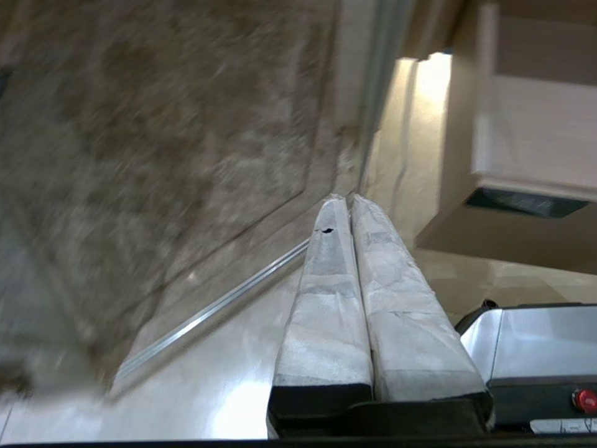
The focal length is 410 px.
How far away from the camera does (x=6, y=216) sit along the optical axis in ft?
2.65

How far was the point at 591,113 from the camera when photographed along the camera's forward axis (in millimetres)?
585

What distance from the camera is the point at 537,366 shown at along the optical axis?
20.00 inches

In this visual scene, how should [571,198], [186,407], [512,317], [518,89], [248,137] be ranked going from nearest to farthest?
[571,198] → [512,317] → [518,89] → [186,407] → [248,137]

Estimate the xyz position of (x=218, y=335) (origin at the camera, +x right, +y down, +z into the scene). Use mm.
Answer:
(-148, 204, 746)

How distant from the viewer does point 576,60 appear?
60.8 centimetres

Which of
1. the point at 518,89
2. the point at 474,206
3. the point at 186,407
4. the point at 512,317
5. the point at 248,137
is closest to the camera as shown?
the point at 474,206

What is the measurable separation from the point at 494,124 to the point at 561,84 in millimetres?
127

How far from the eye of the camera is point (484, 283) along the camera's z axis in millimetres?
766

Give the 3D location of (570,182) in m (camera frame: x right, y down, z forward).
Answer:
(0.385, -0.059, 0.561)

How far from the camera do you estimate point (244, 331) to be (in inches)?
29.38

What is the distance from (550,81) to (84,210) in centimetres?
84.6

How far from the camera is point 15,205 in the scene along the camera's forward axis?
815 millimetres

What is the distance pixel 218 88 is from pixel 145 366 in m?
0.58

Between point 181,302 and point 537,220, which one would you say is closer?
point 537,220

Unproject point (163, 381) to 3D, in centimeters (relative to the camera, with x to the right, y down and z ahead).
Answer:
(-24.0, 28.0, 72.4)

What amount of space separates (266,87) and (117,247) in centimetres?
44.9

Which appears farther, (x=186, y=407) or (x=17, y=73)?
(x=17, y=73)

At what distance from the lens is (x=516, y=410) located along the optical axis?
0.49 meters

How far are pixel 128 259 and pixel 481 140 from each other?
637 millimetres

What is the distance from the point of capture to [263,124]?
33.82 inches

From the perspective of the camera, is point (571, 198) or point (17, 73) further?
point (17, 73)

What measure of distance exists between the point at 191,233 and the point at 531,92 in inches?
24.61
